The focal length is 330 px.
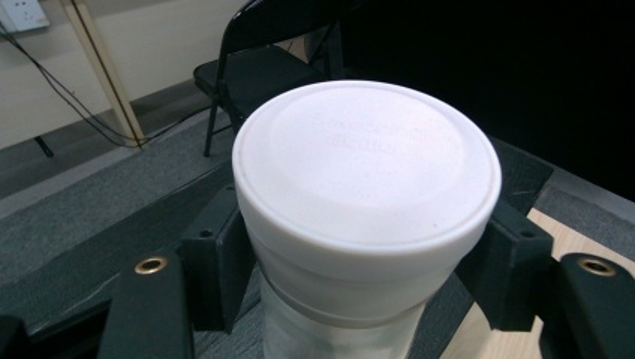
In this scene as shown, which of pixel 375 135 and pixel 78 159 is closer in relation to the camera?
pixel 375 135

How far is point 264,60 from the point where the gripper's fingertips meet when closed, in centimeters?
130.2

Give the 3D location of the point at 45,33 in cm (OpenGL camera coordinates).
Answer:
(-92.0, 49.5, -109.5)

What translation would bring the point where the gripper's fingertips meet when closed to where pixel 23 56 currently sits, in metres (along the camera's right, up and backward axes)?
(-0.999, 0.422, -0.975)

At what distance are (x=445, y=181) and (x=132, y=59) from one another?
5.171 ft

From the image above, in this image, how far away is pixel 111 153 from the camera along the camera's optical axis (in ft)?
5.11

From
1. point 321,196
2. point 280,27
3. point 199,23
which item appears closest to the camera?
point 321,196

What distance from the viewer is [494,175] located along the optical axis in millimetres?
68

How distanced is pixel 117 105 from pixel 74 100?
0.15m

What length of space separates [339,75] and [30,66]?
1161mm

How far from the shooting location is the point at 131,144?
5.136 ft

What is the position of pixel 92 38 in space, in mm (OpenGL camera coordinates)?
(-822, 518, -1179)

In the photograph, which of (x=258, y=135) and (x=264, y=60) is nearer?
(x=258, y=135)

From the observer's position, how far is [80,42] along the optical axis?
117.5 cm

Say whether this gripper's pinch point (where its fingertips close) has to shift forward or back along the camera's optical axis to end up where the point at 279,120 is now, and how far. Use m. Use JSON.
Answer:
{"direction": "back", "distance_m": 0.035}

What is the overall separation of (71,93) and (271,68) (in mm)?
782

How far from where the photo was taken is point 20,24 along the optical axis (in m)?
1.03

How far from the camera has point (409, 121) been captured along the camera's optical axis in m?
0.08

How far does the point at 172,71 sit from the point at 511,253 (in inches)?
65.42

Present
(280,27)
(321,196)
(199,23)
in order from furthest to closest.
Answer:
(199,23), (280,27), (321,196)

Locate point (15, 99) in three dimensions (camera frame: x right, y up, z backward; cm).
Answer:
(-105.8, 28.0, -113.4)

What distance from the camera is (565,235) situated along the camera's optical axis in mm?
519

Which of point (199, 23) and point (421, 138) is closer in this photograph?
point (421, 138)

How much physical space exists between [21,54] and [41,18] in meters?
0.14

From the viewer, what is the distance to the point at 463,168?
0.07 metres

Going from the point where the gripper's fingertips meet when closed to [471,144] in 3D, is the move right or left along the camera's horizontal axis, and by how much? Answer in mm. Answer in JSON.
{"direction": "right", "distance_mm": 25}

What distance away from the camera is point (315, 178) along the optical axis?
66 millimetres
